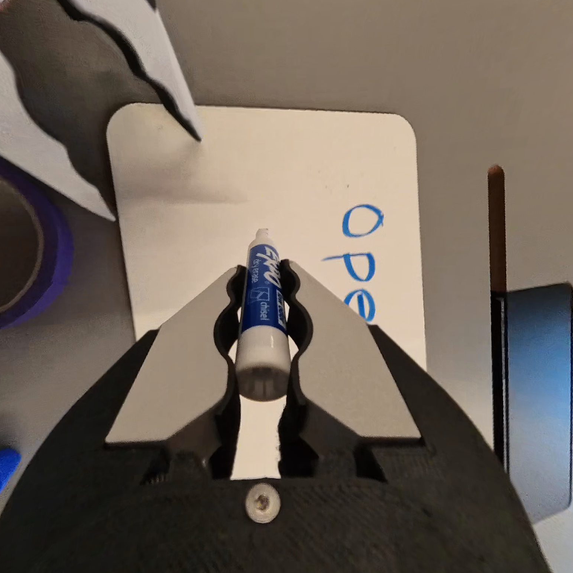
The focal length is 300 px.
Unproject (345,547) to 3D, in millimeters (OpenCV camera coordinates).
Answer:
(9, 39, 45)

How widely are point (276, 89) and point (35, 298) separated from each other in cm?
20.4

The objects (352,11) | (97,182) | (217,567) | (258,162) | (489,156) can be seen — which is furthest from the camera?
(489,156)

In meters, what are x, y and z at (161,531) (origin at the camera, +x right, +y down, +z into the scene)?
(-0.020, 0.038, 0.045)

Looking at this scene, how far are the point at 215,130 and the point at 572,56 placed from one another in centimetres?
36.6

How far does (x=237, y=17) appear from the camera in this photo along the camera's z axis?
205 millimetres

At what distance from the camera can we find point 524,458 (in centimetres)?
32.7

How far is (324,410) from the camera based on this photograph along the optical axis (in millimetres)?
69

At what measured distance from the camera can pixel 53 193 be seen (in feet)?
0.565

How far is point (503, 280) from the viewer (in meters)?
0.304

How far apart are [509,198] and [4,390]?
42.5 centimetres

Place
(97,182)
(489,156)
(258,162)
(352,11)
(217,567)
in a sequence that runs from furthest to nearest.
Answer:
(489,156), (352,11), (258,162), (97,182), (217,567)

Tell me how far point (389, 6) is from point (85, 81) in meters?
0.232

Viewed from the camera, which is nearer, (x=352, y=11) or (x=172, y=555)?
(x=172, y=555)

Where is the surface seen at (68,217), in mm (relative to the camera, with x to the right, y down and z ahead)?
(-134, -42, 175)

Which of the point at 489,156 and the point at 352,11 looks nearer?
the point at 352,11

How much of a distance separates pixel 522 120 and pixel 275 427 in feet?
1.166

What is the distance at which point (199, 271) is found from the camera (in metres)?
0.202

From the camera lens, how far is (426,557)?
0.146ft

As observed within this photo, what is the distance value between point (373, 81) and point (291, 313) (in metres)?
0.228

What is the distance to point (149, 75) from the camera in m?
0.147

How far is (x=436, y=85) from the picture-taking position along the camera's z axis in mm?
265

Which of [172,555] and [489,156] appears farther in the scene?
[489,156]
